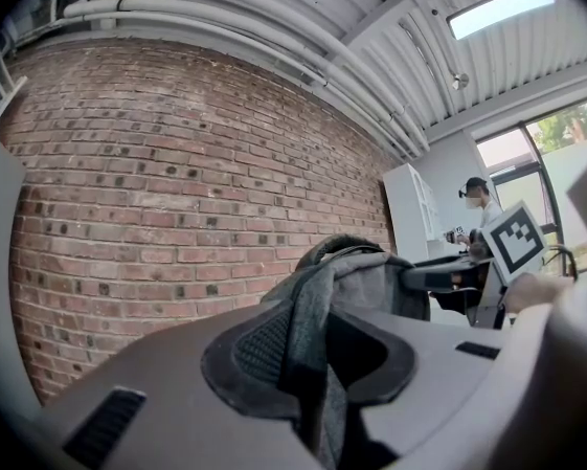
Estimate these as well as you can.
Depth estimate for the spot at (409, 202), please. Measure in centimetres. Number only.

108.5

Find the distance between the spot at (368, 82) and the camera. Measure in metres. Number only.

0.917

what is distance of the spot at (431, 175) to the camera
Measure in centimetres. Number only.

181.3

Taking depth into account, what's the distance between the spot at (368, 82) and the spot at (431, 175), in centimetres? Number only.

178.3

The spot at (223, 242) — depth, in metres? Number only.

0.558

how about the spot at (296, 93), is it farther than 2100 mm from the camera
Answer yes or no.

no

